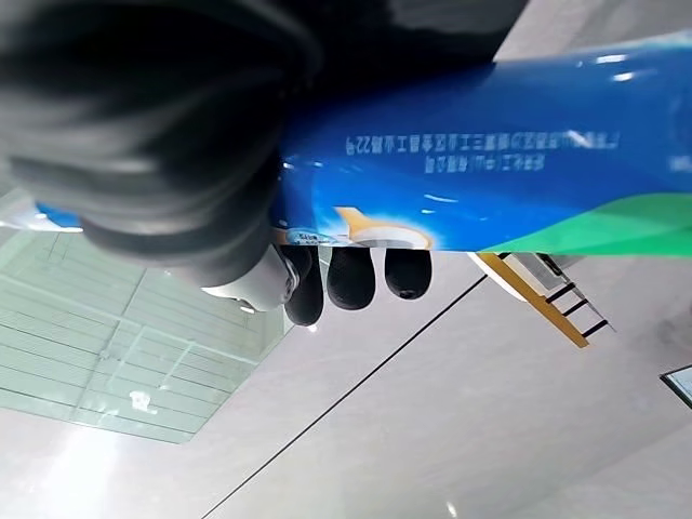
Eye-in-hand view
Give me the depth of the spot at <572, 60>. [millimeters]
65 millimeters
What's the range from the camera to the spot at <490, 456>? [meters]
0.865 meters
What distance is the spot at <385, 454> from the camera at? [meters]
0.811 meters
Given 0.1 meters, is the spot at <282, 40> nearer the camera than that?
yes
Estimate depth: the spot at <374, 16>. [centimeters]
6.2 centimeters
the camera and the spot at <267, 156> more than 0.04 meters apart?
yes
